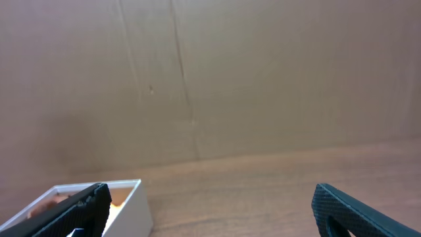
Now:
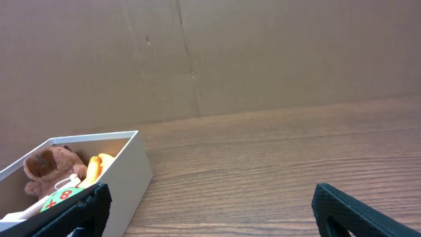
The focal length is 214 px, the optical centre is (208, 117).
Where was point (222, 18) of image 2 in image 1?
[219, 71]
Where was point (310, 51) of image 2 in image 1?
[302, 99]
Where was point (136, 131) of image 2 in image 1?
[139, 181]
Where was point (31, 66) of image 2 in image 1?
[40, 112]
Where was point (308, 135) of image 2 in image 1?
[304, 181]
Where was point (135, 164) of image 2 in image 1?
[136, 215]
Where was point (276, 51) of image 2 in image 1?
[270, 99]
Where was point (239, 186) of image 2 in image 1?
out of view
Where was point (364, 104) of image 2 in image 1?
[356, 148]
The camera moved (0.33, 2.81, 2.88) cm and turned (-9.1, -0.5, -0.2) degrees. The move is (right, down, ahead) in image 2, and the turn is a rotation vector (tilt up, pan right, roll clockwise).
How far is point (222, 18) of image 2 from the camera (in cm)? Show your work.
Same point in image 1: (219, 71)
Lens distortion: small
Without the rotation = (219, 71) rotated by (9.1, 0.5, 0.2) degrees = (222, 34)
Shift in y = 34 − 18 = 16 px
Pixels from centre = 34 − 117 = -83 px
Depth = (focal length × move down − pixels from centre × move ahead) / shift = (214 × 2.81 − (-83) × 2.88) / 16 = (601.34 − (-239.04)) / 16 = 840.38 / 16 = 52.5 cm
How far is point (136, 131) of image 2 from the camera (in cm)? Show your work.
Same point in image 1: (139, 181)
Lens distortion: small
Without the rotation = (139, 181) rotated by (9.1, 0.5, 0.2) degrees = (143, 145)
Shift in y = 145 − 131 = 14 px
Pixels from centre = 145 − 117 = 28 px
Depth = (focal length × move down − pixels from centre × move ahead) / shift = (214 × 2.81 − 28 × 2.88) / 14 = (601.34 − 80.64) / 14 = 520.7 / 14 = 37.2 cm
